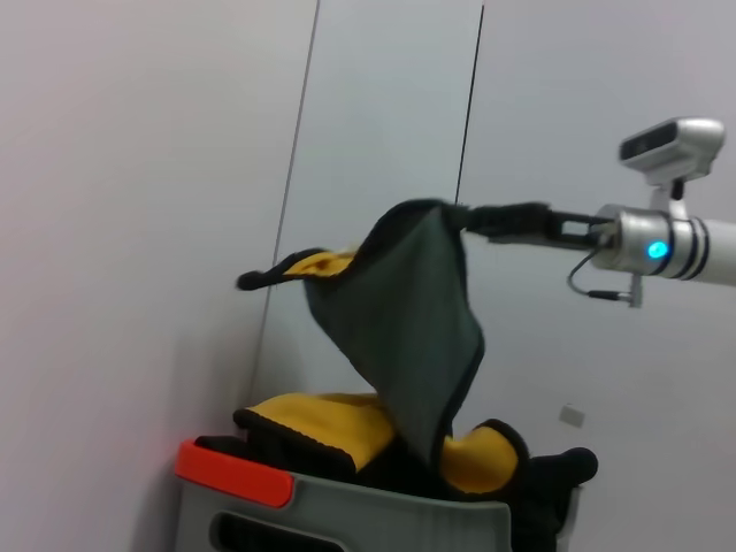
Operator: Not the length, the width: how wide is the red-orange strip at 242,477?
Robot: 2.4 centimetres
